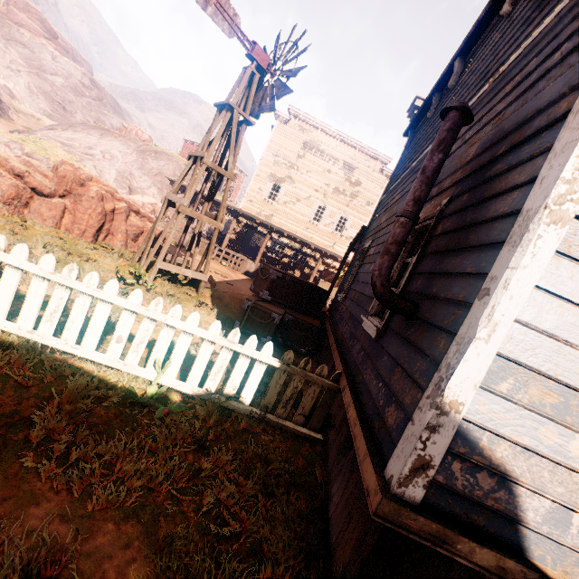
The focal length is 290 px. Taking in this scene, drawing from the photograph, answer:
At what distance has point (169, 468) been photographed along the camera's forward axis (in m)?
2.57

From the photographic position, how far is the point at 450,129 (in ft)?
8.18

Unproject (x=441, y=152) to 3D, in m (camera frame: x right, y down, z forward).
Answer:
(1.31, -1.19, 2.51)

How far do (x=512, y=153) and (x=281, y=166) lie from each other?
2253 centimetres

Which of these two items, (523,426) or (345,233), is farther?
(345,233)

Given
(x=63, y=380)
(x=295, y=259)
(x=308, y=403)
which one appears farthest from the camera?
(x=295, y=259)

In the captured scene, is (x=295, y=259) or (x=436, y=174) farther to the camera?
(x=295, y=259)

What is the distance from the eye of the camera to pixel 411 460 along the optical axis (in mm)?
1721

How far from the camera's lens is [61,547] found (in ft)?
5.19

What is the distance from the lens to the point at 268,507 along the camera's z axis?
2.70m

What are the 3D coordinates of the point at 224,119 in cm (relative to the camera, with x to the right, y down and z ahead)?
(-179, -471, 803)

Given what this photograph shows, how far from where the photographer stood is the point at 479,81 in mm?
4059

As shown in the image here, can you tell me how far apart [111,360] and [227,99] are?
26.4ft

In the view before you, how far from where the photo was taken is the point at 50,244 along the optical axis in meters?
6.76

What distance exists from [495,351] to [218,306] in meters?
7.81

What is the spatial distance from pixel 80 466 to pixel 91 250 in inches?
306

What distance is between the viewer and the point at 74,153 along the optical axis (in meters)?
29.4

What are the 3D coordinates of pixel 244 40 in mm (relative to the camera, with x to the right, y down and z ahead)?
(-1219, -6787, 7883)

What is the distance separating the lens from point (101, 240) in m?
9.50

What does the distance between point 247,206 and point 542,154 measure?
22547mm

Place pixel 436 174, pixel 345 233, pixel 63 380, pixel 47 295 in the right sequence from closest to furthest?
1. pixel 436 174
2. pixel 63 380
3. pixel 47 295
4. pixel 345 233

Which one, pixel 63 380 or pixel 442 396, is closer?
pixel 442 396

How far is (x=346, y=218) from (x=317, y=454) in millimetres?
22317
